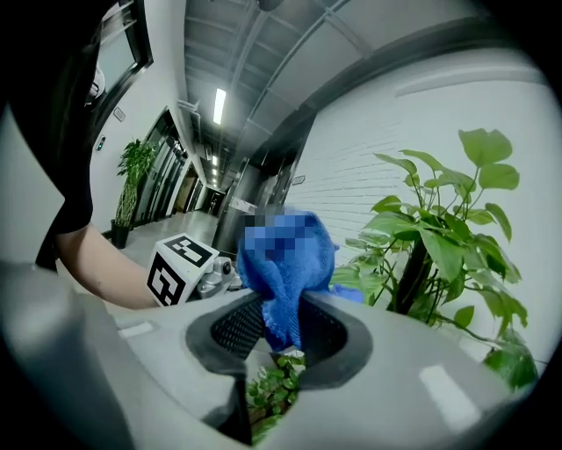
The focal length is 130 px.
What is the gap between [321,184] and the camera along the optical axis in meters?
1.256

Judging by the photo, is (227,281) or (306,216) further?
(227,281)

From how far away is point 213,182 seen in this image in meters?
4.335

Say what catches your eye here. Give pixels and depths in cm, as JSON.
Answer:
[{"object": "cloth", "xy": [283, 264], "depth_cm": 9.4}]

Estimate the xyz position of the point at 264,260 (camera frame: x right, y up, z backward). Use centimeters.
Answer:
(-1.2, -2.4, -8.7)

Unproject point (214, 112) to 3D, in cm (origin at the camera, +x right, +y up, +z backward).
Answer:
(-148.0, 246.2, -218.5)

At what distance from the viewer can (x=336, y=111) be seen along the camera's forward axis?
4.549 ft

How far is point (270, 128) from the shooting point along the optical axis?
92.18 inches

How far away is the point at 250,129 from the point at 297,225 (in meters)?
3.251

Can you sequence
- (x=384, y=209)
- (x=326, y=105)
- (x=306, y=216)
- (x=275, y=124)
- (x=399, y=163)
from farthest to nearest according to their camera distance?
(x=275, y=124) > (x=326, y=105) > (x=384, y=209) > (x=399, y=163) > (x=306, y=216)

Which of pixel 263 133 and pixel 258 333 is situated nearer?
pixel 258 333

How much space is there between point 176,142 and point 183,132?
0.359 meters

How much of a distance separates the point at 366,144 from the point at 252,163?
2872mm

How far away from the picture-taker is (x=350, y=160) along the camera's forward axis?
39.93 inches

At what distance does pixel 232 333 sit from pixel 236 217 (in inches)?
131.21

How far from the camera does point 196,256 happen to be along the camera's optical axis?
14.5cm

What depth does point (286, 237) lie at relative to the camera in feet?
0.332

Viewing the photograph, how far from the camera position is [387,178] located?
0.706 m
